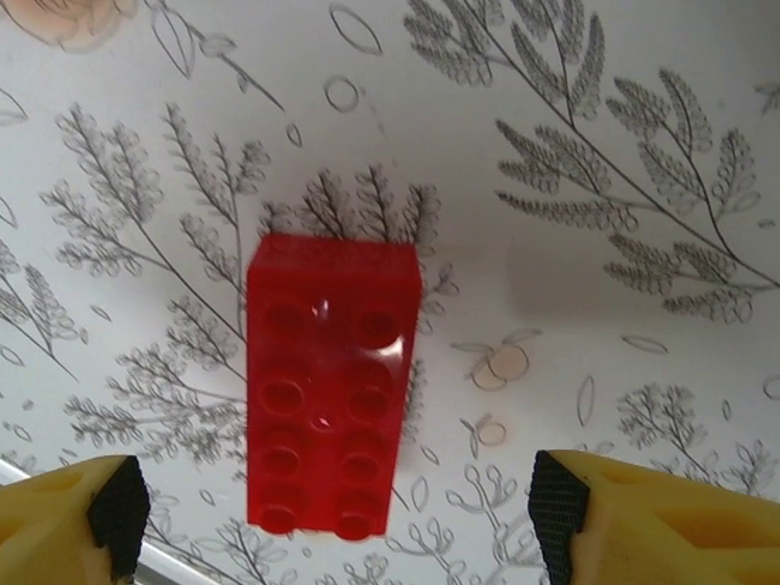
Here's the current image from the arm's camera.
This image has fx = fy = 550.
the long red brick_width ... 3.2 cm
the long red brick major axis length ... 6.6 cm
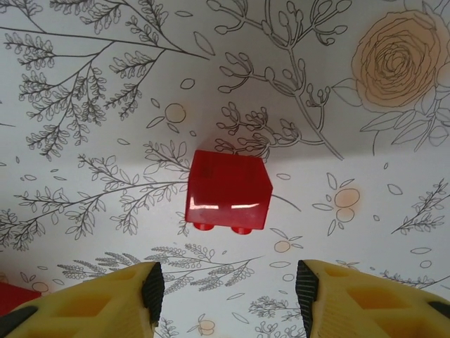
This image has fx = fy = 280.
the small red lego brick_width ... 3.1 cm
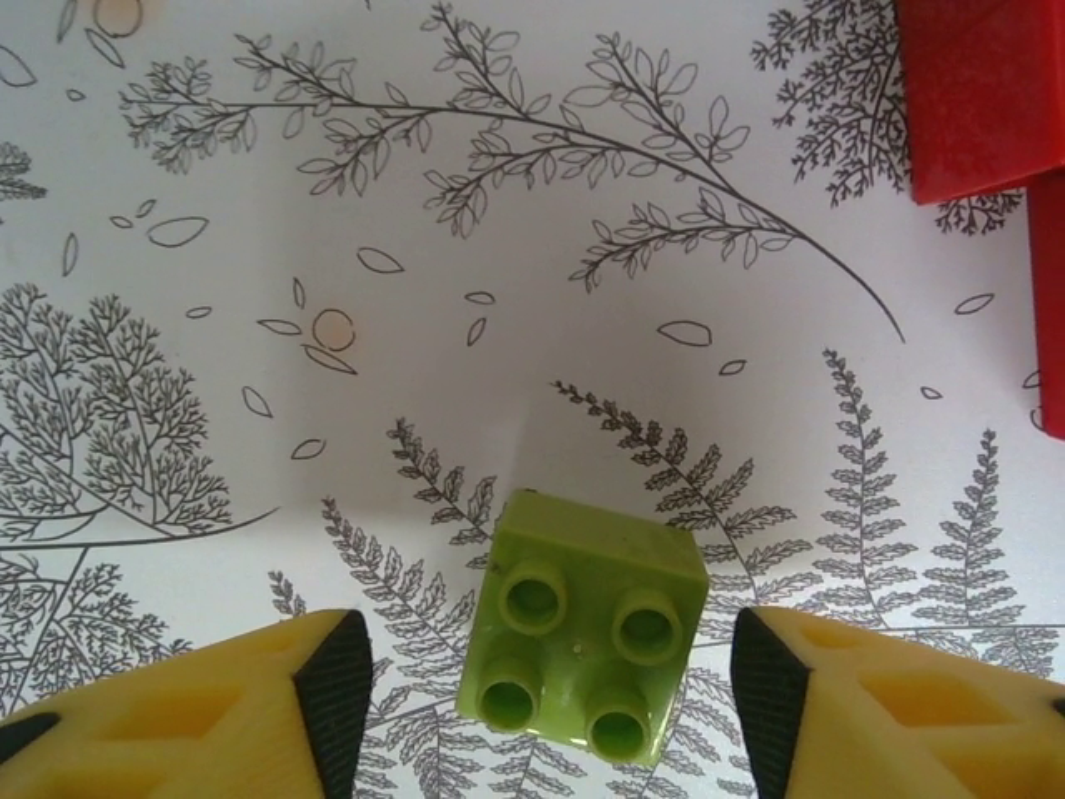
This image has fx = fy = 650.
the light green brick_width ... 3.1 cm
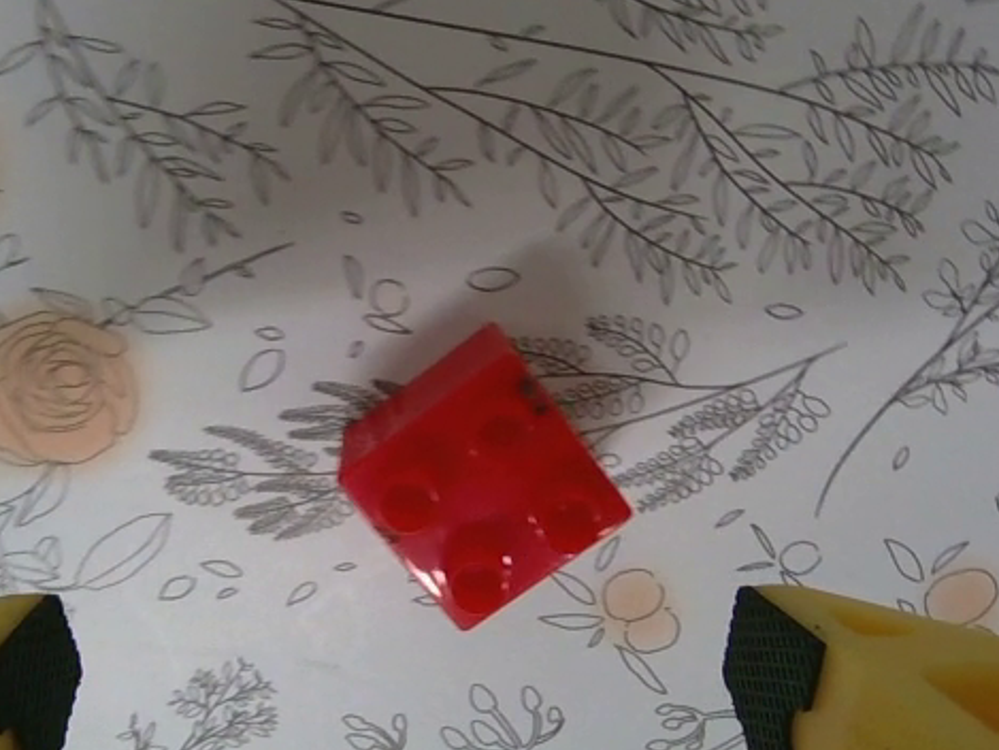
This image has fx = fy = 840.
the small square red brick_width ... 3.2 cm
